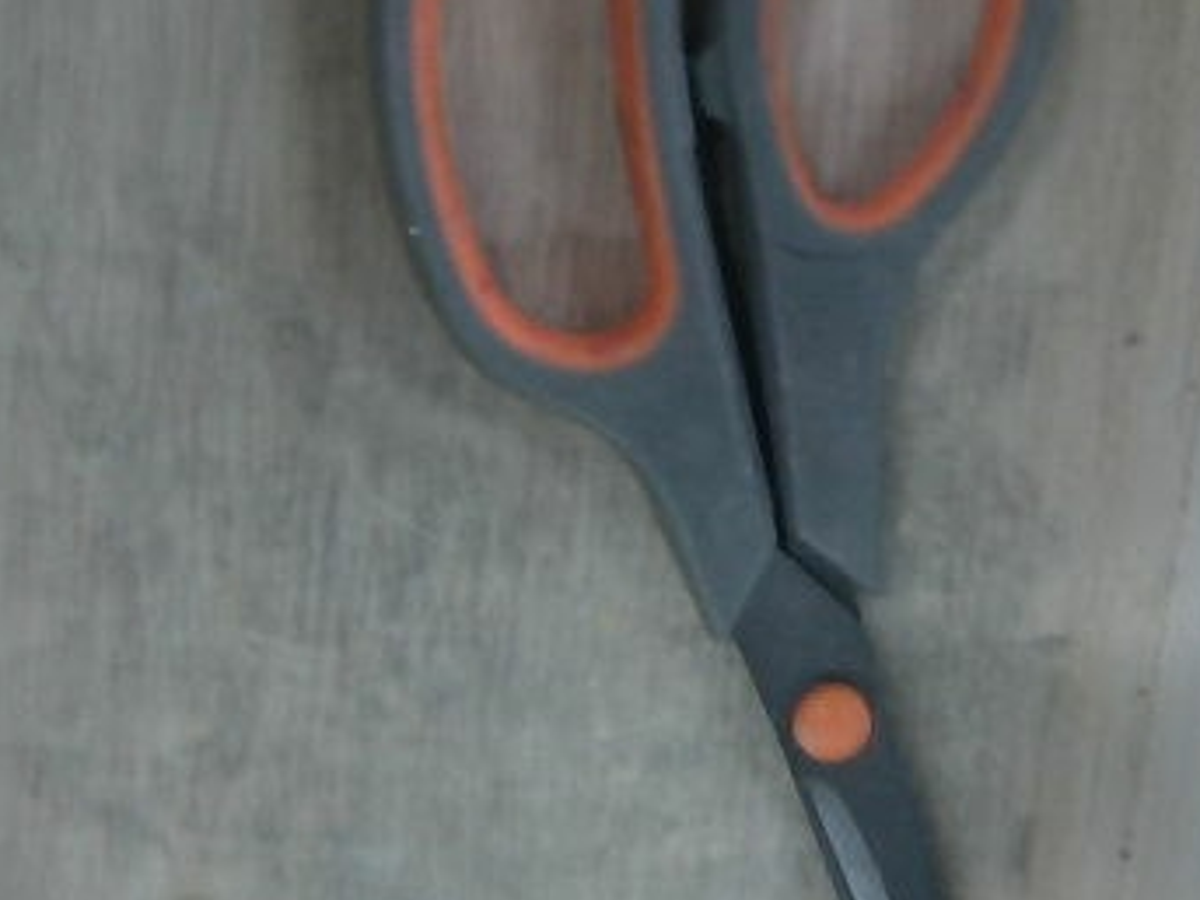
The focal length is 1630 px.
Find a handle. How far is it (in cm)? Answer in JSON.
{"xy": [648, 376], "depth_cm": 18.5}
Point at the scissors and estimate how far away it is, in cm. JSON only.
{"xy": [750, 418], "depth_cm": 19.1}
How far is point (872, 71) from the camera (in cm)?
19.2
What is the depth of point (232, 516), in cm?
18.7
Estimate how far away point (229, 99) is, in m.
0.178
